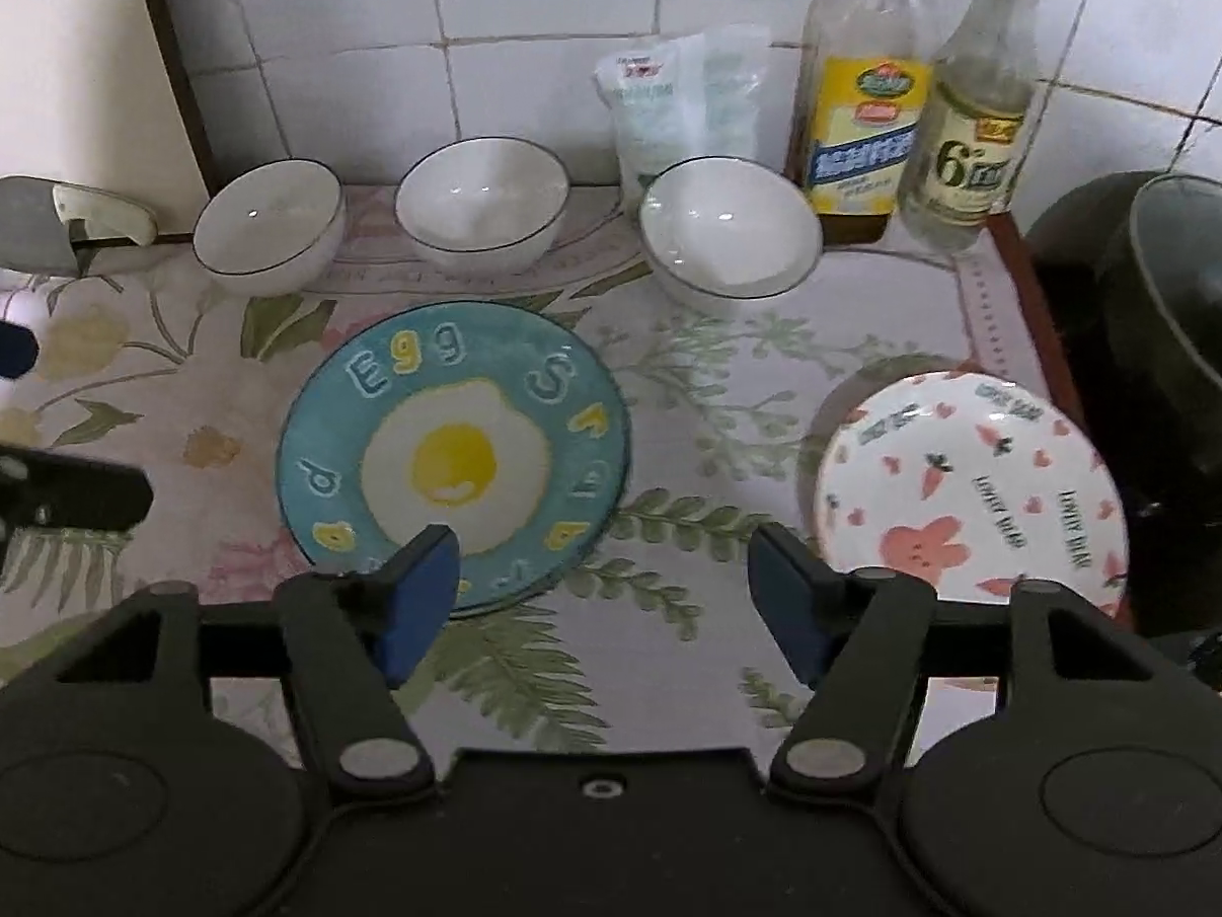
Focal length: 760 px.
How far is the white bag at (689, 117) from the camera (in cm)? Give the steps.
Real size ~ 10.5 cm
Opposite edges: (614, 135), (762, 101)
Apparent size = sqrt((762 - 614)**2 + (135 - 101)**2) = 152 px
Distance = focal length * real size / apparent size = 760 * 10.5 / 152 = 52.5 cm
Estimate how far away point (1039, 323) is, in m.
0.49
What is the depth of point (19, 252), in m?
0.54
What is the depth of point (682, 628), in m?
0.38
